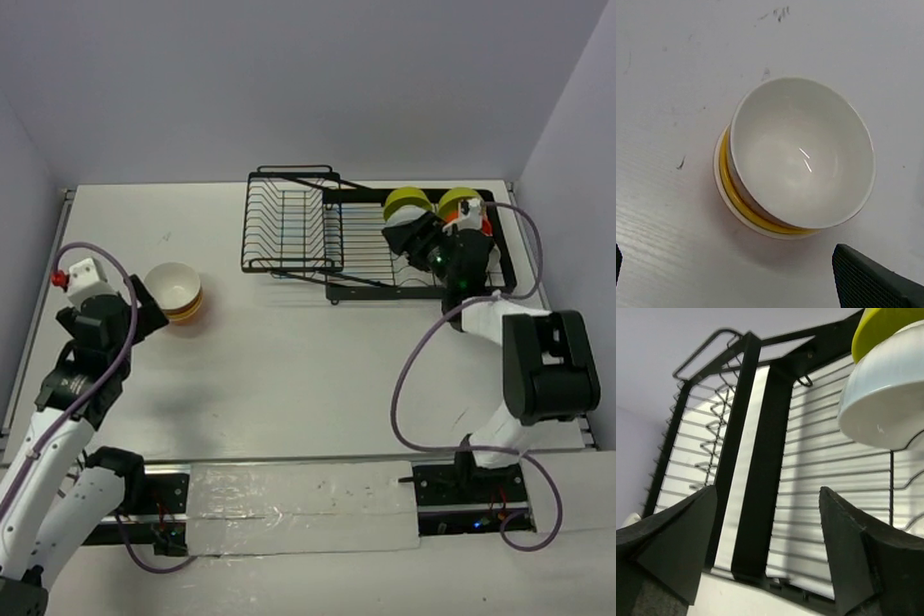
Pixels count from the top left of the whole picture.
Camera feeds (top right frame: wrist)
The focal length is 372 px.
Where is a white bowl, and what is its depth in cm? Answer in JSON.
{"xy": [801, 156], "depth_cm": 31.4}
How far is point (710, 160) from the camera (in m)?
0.350
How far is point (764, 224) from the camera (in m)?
0.277
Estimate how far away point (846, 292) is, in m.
0.130
